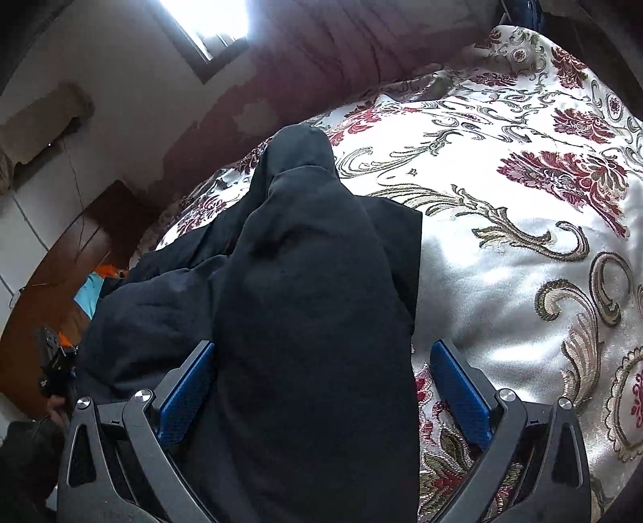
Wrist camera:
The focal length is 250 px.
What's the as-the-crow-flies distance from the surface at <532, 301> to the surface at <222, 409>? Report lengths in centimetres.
15.5
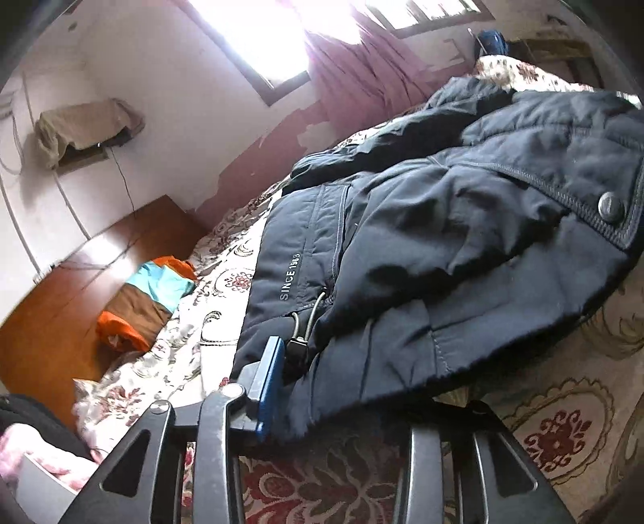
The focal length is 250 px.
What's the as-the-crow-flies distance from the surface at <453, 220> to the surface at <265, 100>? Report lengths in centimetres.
153.4
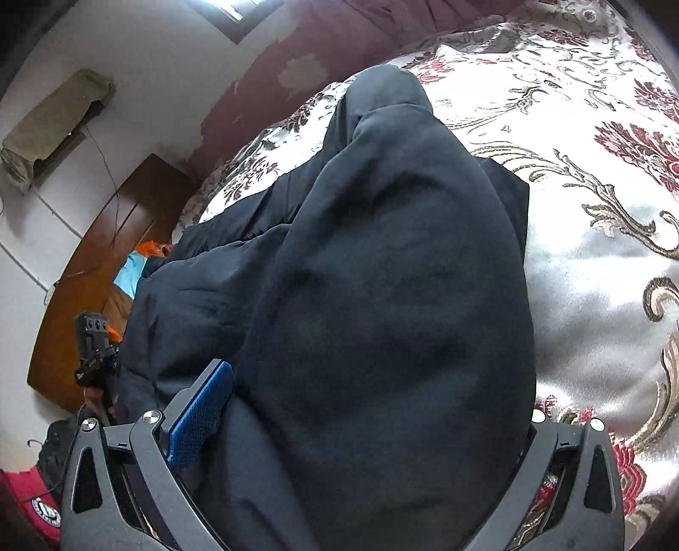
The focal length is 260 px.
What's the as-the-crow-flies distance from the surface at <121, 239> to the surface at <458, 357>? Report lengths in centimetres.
147.8
